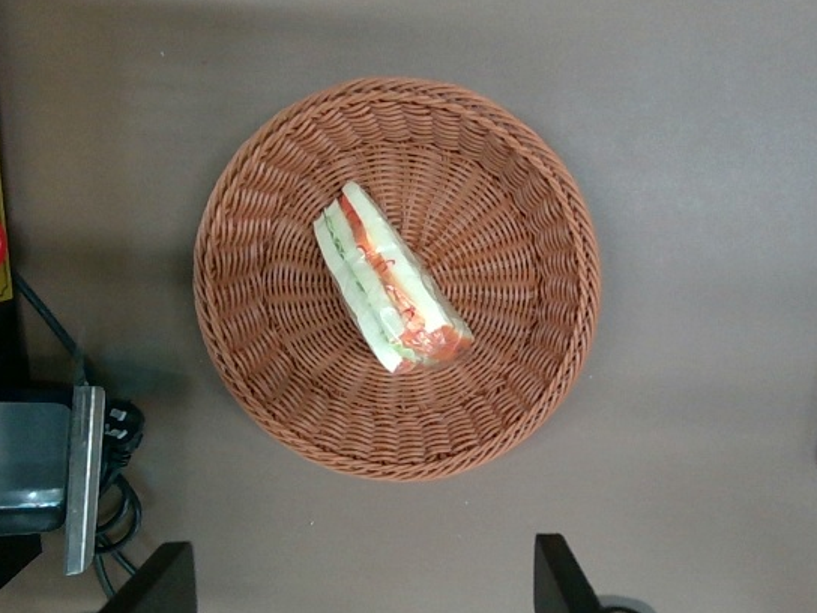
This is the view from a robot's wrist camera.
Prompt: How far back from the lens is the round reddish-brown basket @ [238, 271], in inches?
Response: Somewhere near 17.4 inches.

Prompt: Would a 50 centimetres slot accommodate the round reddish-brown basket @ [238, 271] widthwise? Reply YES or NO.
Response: YES

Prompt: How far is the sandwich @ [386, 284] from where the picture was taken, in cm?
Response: Roughly 37.3 centimetres from the viewpoint.

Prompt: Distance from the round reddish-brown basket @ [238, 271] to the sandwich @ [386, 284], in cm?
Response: It's about 13.9 centimetres.

